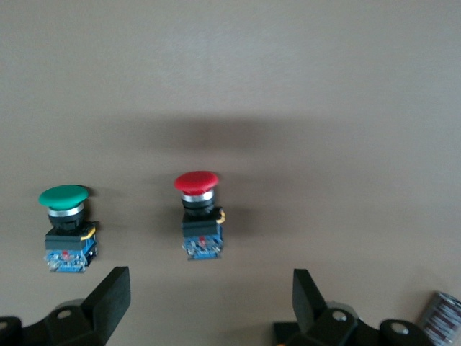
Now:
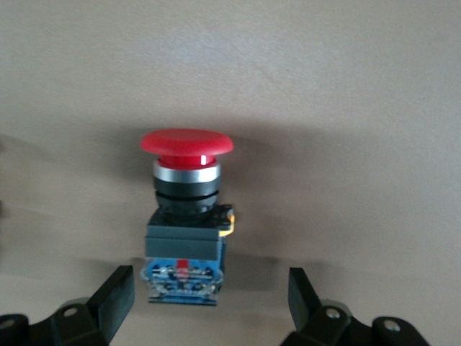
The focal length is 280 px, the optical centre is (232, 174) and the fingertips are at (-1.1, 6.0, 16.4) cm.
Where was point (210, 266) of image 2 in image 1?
[215, 238]
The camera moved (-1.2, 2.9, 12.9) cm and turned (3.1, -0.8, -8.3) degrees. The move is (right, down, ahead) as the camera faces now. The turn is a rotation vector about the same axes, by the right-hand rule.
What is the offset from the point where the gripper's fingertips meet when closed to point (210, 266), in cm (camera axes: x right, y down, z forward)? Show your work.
Match in image 1: (215, 238)
Lens distortion: small
Without the rotation = (215, 238) rotated by (-3.1, 0.8, 8.3) degrees = (208, 251)
Parallax in y = 251 − 266 = -15 px
Pixels from centre = 251 − 174 = 77 px
Depth = (focal length × move down − pixels from centre × move ahead) / parallax = (280 × 2.9 − 77 × 12.9) / (-15) = (812 − 993.3) / (-15) = -181.3 / (-15) = 12.1 cm
Right of the camera = (x − centre x) × depth / focal length = (210 − 232) × 12.1 / 280 = -1.0 cm
Down from the camera = (y − centre y) × depth / focal length = (266 − 174) × 12.1 / 280 = 4.0 cm
Offset = (right, down, depth) − fingertips = (-1.0, 4.0, 12.1) − (-1.1, 6.0, 16.4) = (0.1, -2.0, -4.3) cm
Between the fingers? no
